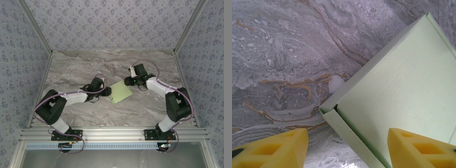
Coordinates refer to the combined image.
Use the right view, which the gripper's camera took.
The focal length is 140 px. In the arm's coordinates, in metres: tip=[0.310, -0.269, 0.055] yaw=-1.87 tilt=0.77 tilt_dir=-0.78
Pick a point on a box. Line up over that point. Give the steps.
Box: at (396, 88)
Going straight down, the gripper lands at: (347, 135)
Error right in the image ≈ 0.043 m
Error up in the image ≈ 0.035 m
Image right, in the arm's axes = (cos(yaw), sin(yaw)) = (cos(-1.87), sin(-1.87)) = (-0.295, -0.956)
Image up, in the arm's axes = (-sin(yaw), cos(yaw)) = (0.956, -0.295)
Move = error right · image right + error up · image up = 0.043 · (-0.295, -0.956) + 0.035 · (0.956, -0.295) = (0.021, -0.051) m
New position = tip + move = (0.310, -0.269) + (0.021, -0.051) = (0.331, -0.320) m
Length of the move = √(0.021² + (-0.051)²) = 0.055 m
Already lined up (within 0.02 m)? 0.055 ≥ 0.02, so no
